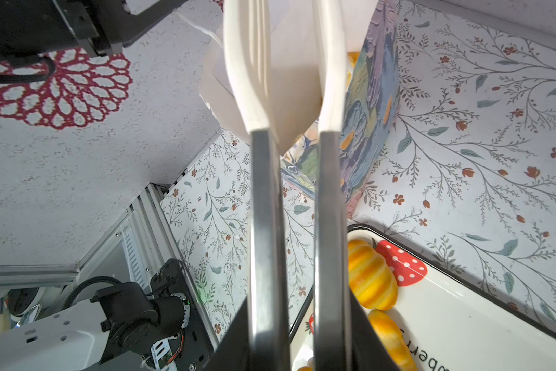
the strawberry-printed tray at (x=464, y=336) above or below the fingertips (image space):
below
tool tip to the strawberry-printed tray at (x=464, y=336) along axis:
0.10 m
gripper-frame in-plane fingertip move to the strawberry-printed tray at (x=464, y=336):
0.20 m to the right, 0.22 m down
